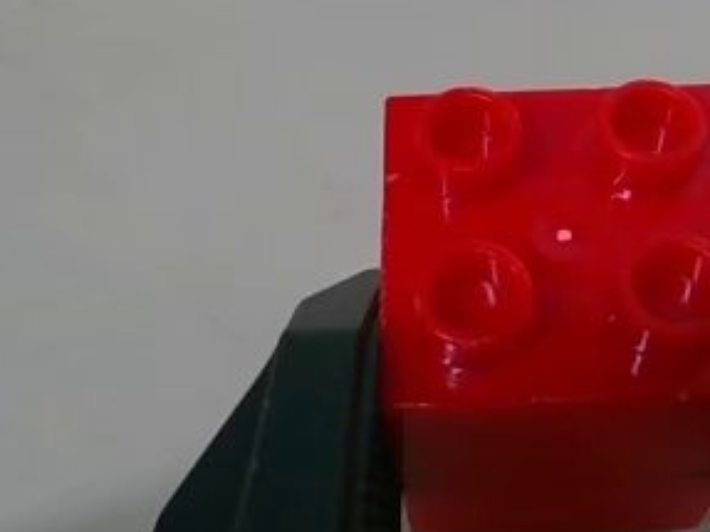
Is the spot at <426, 191> nearer than 4 cm to the camera or not? Answer yes or no.
No.
Estimate the distance between the camera and the spot at <562, 236>.
7.7 cm.
Any idea how far the spot at <562, 236> is from the red cube at <565, 305>?
0.6 cm.
Say how far the spot at <429, 171> is from the spot at <332, 491>.
3.0 cm.
The red cube at <565, 305> — depth?
7.4 cm.
